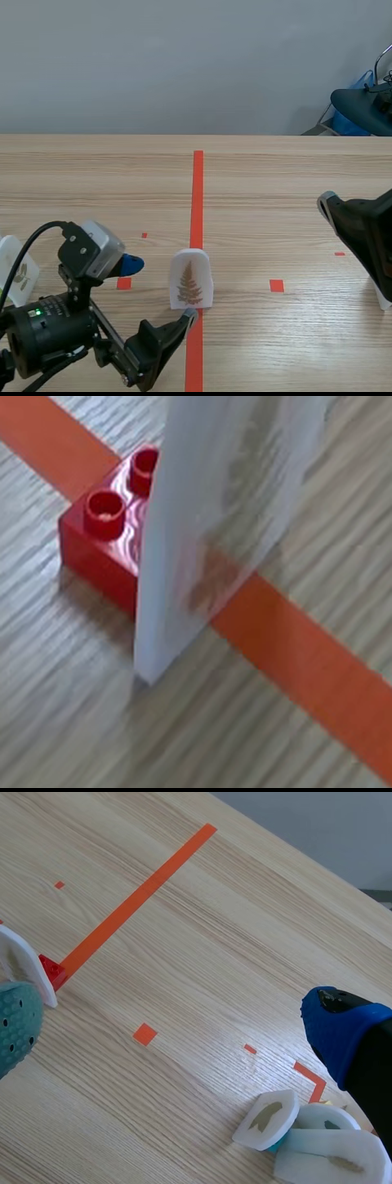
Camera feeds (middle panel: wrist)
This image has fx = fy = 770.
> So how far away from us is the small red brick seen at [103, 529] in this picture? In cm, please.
17.0
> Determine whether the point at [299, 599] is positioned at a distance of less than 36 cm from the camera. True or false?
true
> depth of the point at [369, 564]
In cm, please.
20.2
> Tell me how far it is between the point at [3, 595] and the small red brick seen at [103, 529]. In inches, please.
1.2
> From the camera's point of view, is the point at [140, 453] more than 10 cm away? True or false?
true
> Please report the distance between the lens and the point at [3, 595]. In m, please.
0.181
